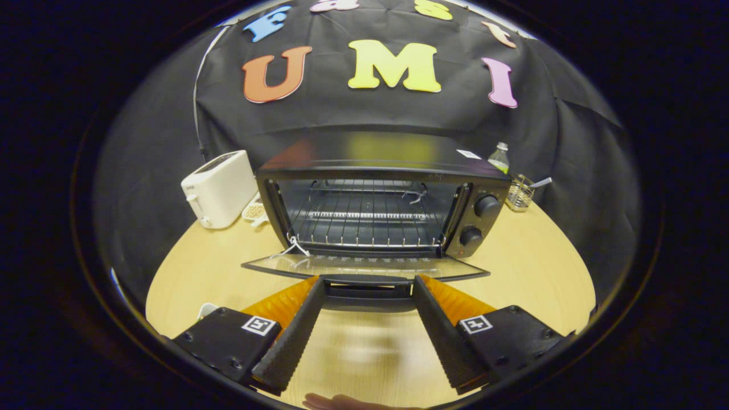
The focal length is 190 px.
Give the depth of the surface at (303, 118) relative to the camera. Give it in centimeters. Tell me briefly. -> Close to 62.3 cm.
Where along the depth axis is the small dish at (254, 212), counting from the camera (centimeters)? Tell me briefly. -> Looks like 42.9 cm.
Who's closer to the camera, the surface at (484, 320) or the round wooden table at (513, 267)? Answer in a sentence. -> The surface at (484, 320) is in front.
which one closer to camera, the surface at (367, 258) or the surface at (254, 218)? Answer in a sentence. -> The surface at (367, 258) is nearer.
How far into the scene is the white toaster at (219, 188), counting from the camera (centimeters)? Tell me briefly. -> Maybe 34.0 cm.
Along the viewing direction, how far away is the surface at (466, 97) (centimeters)? Answer in a sentence. -> It's 54.8 cm away.
For this image, determine the depth of the surface at (294, 140). Give it in centimeters. Tell me briefly. -> Looks like 67.2 cm.
